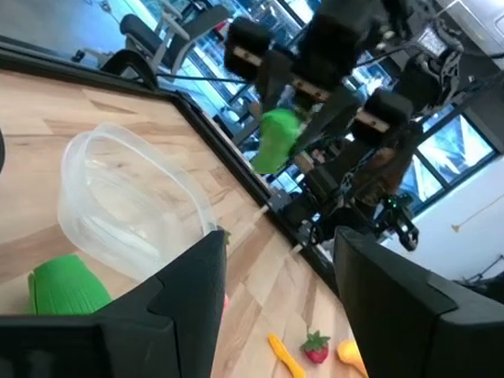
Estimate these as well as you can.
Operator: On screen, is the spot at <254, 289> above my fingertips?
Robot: no
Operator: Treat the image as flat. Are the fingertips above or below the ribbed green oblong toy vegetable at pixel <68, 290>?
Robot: above
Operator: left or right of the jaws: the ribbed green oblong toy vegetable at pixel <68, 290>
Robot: left
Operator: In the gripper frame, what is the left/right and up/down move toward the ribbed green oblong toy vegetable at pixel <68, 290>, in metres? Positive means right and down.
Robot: -0.119, 0.082
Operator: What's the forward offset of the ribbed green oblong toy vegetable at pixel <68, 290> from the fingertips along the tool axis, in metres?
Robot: 0.087
